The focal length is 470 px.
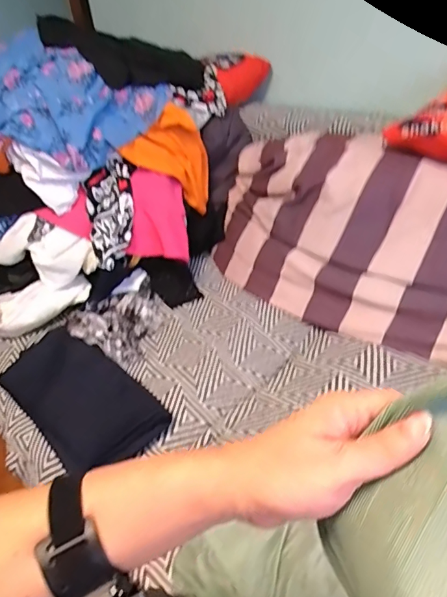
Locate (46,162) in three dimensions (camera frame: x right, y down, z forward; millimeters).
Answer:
(-381, -291, 1012)

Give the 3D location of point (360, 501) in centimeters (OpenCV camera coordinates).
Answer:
(7.9, 11.7, 27.2)

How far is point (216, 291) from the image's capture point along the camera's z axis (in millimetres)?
1148

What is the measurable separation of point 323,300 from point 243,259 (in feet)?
0.800

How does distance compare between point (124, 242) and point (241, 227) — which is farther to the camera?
point (241, 227)

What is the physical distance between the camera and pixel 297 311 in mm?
1022

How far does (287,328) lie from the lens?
1015mm

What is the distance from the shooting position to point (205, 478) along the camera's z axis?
282 mm

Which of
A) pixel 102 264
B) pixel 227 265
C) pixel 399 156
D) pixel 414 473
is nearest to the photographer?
pixel 414 473

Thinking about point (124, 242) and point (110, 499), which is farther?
point (124, 242)

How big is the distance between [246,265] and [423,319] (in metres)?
0.420

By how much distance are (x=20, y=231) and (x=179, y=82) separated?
0.530 meters

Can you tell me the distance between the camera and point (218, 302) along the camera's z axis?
110.5 cm

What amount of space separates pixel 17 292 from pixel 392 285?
34.78 inches

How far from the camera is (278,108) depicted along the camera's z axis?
1.293 m

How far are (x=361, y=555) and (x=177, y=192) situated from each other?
0.978 metres

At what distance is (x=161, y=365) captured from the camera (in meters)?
0.974

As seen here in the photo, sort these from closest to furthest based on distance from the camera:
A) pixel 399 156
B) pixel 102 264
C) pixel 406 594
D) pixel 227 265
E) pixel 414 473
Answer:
pixel 406 594
pixel 414 473
pixel 399 156
pixel 102 264
pixel 227 265

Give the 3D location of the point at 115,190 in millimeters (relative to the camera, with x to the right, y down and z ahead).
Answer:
(-243, -243, 1065)

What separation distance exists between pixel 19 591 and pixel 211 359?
71.3cm

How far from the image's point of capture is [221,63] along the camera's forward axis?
1290 millimetres

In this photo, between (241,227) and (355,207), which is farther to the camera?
(241,227)

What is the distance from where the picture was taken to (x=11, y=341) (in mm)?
1109
